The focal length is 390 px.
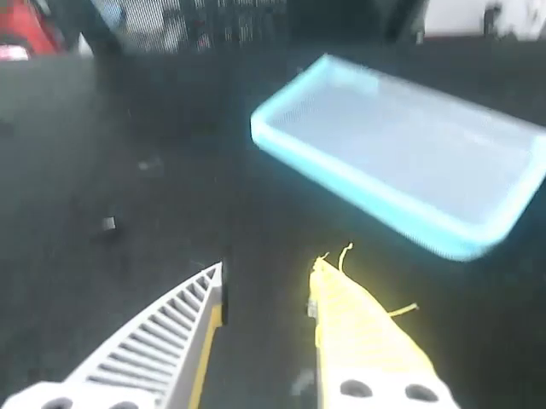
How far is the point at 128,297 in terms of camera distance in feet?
0.87

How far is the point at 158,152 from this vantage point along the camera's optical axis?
359 mm

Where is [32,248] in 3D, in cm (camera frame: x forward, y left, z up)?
(30.2, 17.8, -3.8)

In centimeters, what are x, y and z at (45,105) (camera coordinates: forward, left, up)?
(43.0, 24.1, 10.4)

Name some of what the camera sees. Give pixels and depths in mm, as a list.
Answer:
- pouch (410,163): 318 mm

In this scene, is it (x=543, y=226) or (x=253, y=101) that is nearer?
(x=543, y=226)

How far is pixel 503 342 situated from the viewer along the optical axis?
0.731 ft

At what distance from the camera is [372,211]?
0.29 m

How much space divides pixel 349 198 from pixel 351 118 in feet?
0.33

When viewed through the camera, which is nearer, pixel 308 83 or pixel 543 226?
pixel 543 226

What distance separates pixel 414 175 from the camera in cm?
30.9

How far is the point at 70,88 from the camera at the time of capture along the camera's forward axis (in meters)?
0.45

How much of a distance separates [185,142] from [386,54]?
0.24m

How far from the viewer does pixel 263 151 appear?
0.34 metres

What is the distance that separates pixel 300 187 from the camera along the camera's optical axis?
0.31 metres

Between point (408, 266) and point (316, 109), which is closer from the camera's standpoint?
point (408, 266)

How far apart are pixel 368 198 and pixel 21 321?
0.838 feet

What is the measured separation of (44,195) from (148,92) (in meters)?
0.16
